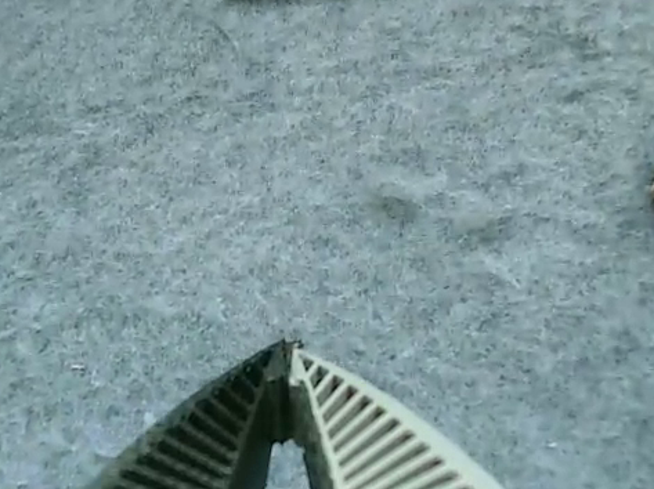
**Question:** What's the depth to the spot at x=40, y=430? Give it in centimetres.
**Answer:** 16.7 cm

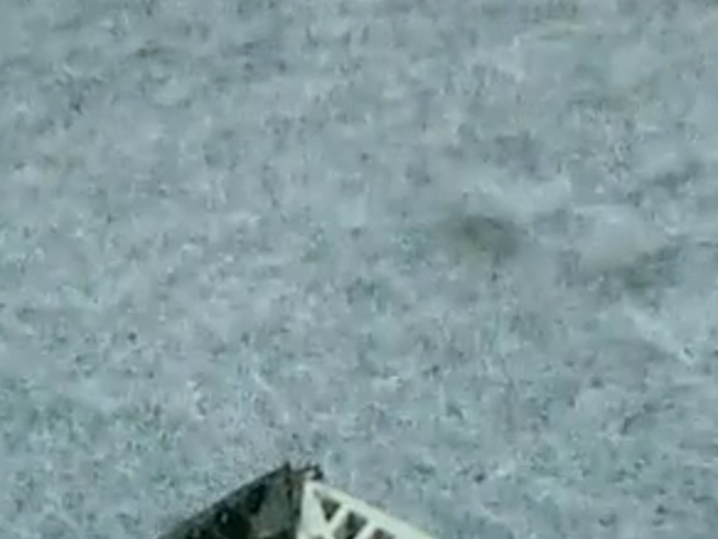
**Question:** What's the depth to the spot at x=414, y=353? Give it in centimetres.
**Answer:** 17.7 cm

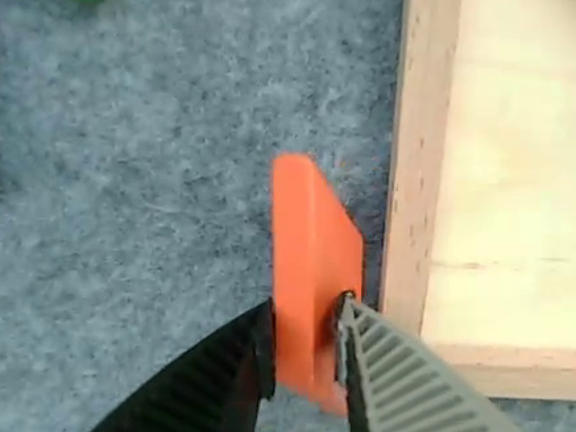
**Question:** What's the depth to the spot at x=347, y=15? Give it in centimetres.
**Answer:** 12.0 cm

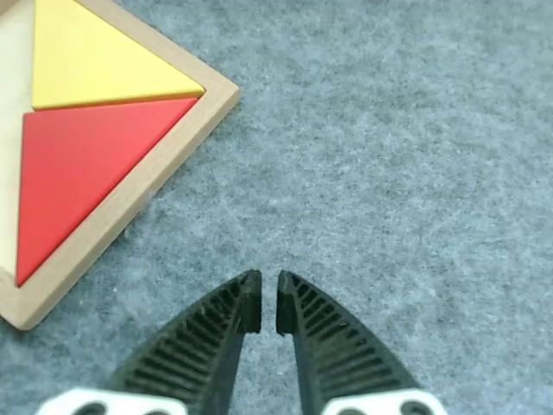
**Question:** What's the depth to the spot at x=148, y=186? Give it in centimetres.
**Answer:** 15.0 cm

